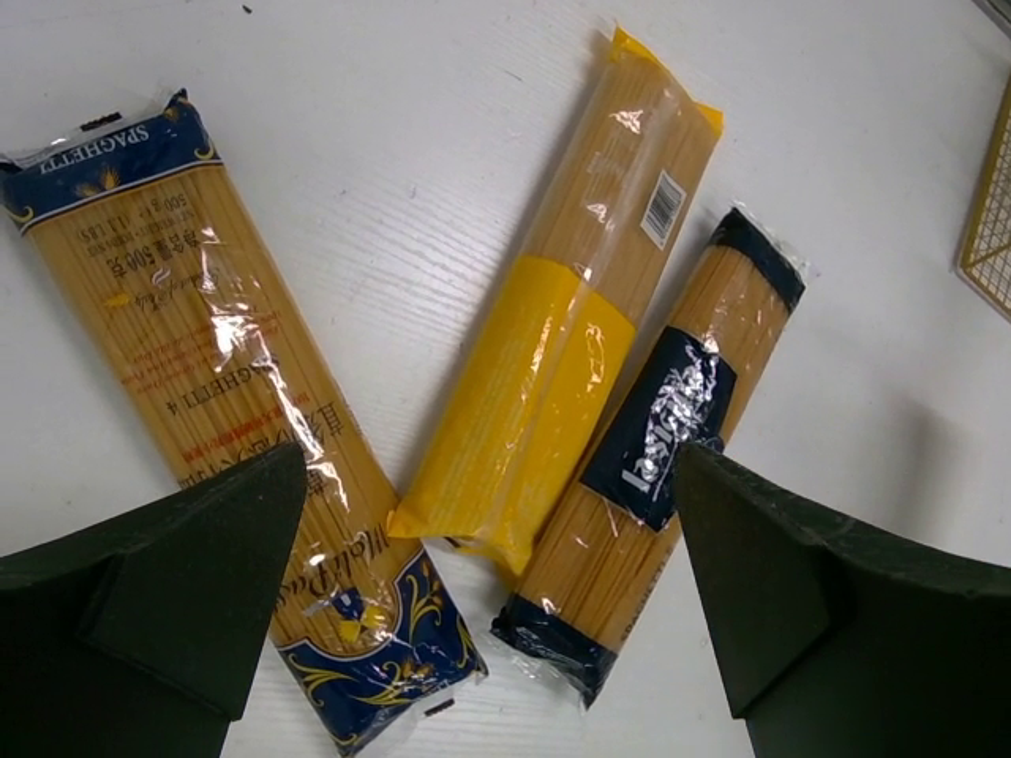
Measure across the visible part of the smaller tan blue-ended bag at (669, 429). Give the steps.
Actual size: about 26.6 cm
Endpoints: (546, 659), (770, 243)
Size in pixels = sqrt((770 - 546)^2 + (659 - 243)^2) = 472 px
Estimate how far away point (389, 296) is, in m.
0.301
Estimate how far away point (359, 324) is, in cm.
29.5
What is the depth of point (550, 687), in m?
0.340
